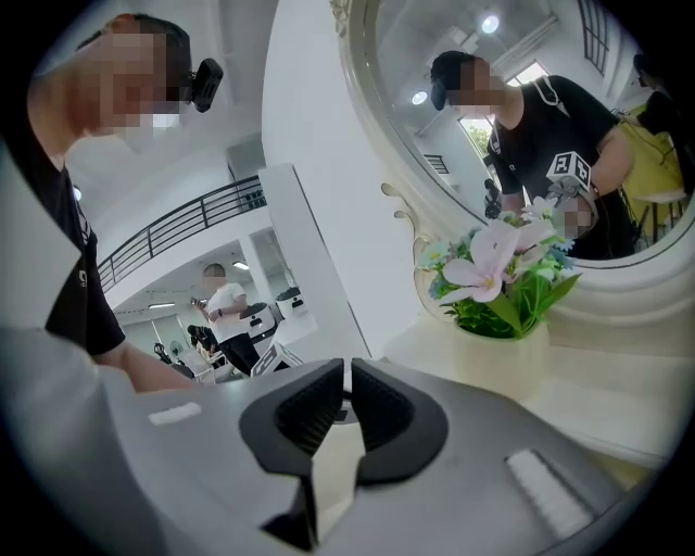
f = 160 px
I need to know: is the spot at (301, 352) over 61 cm from the camera?
a: No
b: Yes
b

Tell me the distance between the spot at (227, 160) and the spot at (373, 209).
a: 517 cm
b: 68 cm
c: 263 cm
d: 134 cm
a

Let me know the depth of the spot at (272, 307).
a: 98 cm
b: 285 cm
c: 167 cm
b

Where along the depth axis is the spot at (417, 390), counting from the camera?
a: 9 cm
b: 6 cm
b

Depth to the spot at (224, 156), please.
a: 216 cm
b: 314 cm
b

